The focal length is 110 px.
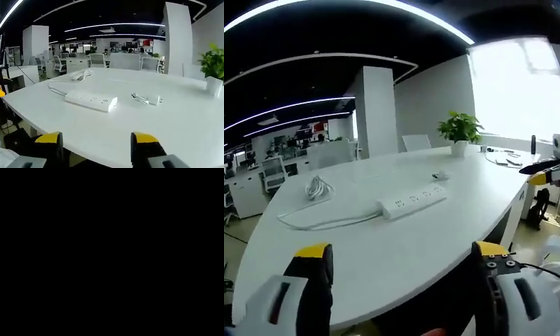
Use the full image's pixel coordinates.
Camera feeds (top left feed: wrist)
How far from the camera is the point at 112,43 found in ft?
16.666

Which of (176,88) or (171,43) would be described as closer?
(176,88)

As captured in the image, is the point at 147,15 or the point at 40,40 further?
the point at 40,40

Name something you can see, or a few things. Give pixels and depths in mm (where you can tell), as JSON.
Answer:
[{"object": "potted plant", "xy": [214, 71]}, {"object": "big white desk", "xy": [178, 129], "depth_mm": 260}, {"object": "white power strip", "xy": [91, 101], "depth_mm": 383}]

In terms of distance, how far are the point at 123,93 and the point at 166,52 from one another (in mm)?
2945

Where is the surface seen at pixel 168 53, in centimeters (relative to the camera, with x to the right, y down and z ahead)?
(158.6, -83.9, 259.6)

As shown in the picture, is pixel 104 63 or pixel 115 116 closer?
pixel 115 116

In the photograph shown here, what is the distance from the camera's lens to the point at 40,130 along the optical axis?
23.4cm

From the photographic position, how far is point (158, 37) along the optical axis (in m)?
4.801

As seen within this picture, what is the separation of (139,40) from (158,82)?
4986 millimetres

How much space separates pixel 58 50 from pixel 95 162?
5817mm

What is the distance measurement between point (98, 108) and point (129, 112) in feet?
0.362

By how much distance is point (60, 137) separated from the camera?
0.090 meters

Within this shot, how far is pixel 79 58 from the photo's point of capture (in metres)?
3.132

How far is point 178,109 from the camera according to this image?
14.85 inches

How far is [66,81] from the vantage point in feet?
2.327

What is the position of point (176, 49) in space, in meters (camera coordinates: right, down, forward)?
(1.744, -0.904, 2.345)

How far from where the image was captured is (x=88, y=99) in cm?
39.4
